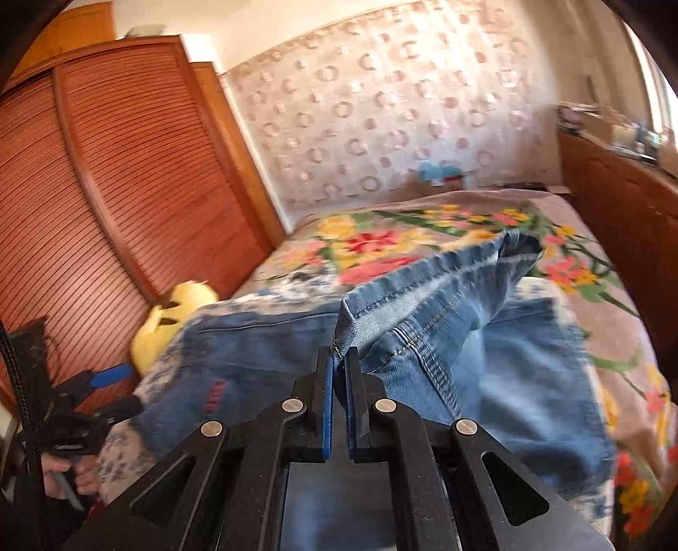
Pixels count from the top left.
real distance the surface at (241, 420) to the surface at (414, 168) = 189.7 cm.
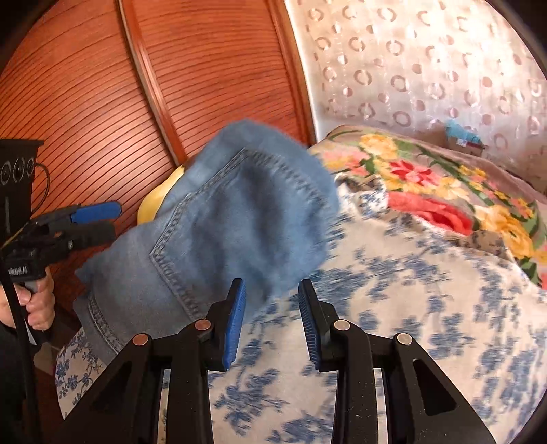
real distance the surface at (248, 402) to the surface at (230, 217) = 15.6 cm.
